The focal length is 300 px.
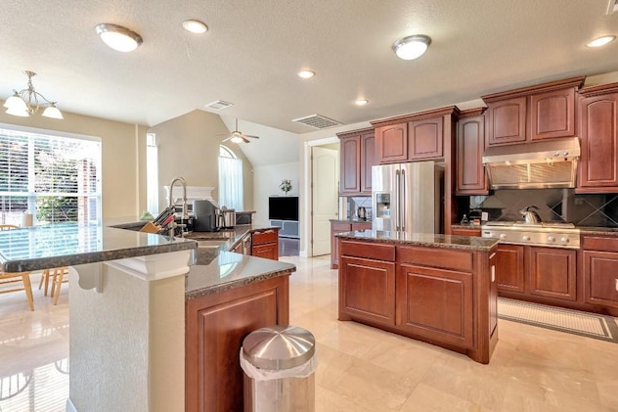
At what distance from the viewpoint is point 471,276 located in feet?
7.12

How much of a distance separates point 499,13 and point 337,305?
2.93m

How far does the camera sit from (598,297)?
294cm

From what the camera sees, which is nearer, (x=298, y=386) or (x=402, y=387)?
(x=298, y=386)

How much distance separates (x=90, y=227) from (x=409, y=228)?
3.53 m

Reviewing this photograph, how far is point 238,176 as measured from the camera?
1027 centimetres

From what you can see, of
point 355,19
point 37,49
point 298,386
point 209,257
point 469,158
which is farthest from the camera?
point 469,158

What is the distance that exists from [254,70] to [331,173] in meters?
3.64

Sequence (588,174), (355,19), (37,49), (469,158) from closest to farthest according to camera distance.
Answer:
(355,19), (37,49), (588,174), (469,158)

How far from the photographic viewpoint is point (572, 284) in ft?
10.1

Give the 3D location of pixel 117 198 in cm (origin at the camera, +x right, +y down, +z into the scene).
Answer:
(-324, -13, 512)

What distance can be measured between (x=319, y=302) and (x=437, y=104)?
3.16m

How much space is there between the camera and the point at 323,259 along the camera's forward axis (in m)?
5.95

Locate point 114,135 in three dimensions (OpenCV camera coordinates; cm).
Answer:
(-325, -118, 506)

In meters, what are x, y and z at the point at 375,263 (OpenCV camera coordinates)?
(0.59, 0.51, 2.65)

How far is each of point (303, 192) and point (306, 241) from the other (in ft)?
3.25

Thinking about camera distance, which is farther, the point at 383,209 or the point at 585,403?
the point at 383,209

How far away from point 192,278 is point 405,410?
4.60ft

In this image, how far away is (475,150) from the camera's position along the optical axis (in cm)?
384

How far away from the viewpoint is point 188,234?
9.51 feet

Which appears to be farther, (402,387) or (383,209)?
(383,209)

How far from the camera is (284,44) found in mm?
2584

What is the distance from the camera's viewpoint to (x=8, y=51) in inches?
105
